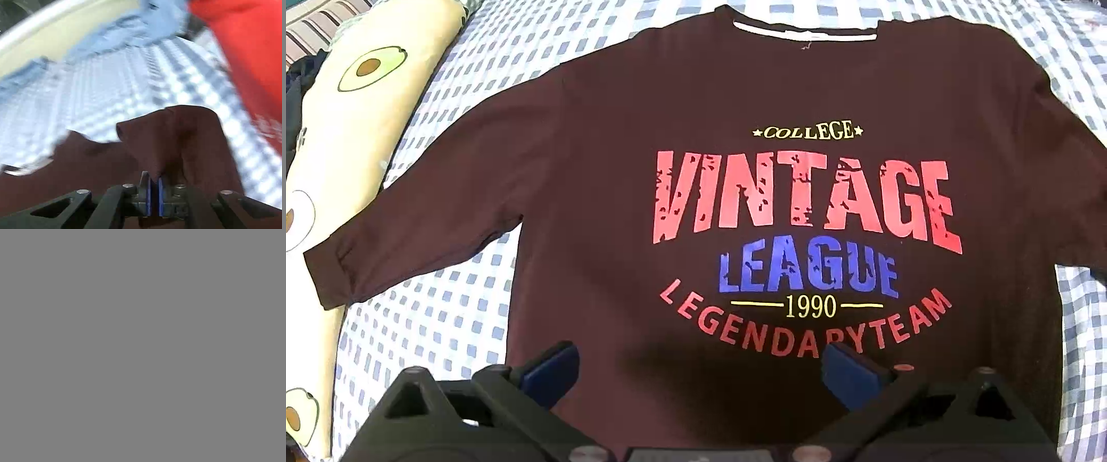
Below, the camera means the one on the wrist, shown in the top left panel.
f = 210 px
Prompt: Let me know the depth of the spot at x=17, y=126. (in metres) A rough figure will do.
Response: 0.74 m

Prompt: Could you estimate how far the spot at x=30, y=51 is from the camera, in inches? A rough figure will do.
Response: 43 in

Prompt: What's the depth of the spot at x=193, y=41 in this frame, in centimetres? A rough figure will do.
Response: 73 cm

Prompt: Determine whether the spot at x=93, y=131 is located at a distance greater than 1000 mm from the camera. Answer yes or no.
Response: no

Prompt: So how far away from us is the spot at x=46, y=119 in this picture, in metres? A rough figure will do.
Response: 0.68 m

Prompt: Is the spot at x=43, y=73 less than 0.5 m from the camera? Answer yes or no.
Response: no

